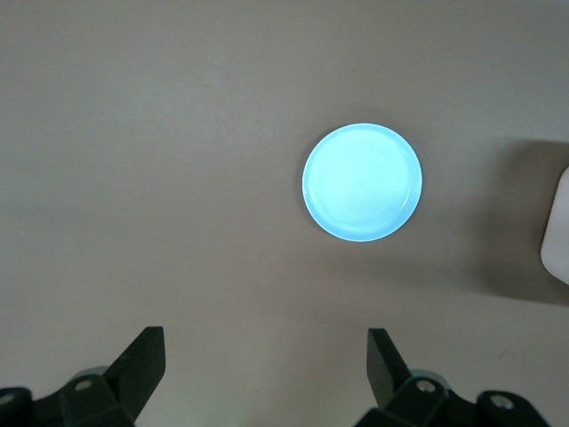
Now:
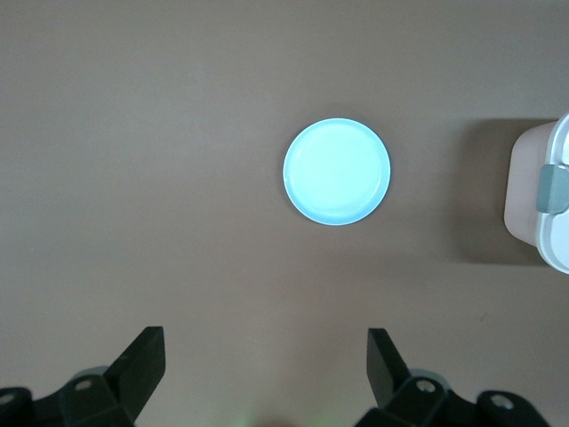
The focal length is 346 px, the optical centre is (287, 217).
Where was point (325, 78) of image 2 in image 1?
[360, 77]
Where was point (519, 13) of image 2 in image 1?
out of view
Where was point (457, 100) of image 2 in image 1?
[505, 116]
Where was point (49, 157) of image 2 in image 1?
[47, 134]
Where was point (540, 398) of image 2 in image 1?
out of view
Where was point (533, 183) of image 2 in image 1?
out of view
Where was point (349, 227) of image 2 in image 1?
[369, 244]
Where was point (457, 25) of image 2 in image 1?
[517, 30]
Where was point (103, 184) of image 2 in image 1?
[104, 170]
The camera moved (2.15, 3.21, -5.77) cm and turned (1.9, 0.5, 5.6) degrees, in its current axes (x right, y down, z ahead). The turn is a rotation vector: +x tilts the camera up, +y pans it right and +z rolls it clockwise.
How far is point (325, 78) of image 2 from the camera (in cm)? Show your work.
In image 1: (360, 77)
Lens distortion: small
Without the rotation = (360, 77) rotated by (-1.9, -0.5, -5.6) degrees = (343, 84)
Shift in x = 343 - 325 = 18 px
Pixels from centre = 343 - 287 = 56 px
Depth = (focal length * move right - pixels from centre * move ahead) / shift = (346 * 2.15 - 56 * (-5.77)) / 18 = (743.9 - (-323.12)) / 18 = 1067.02 / 18 = 59.3 cm
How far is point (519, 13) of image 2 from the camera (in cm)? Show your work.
In image 1: out of view, so can't triangulate
Estimated depth ~ 56.5 cm
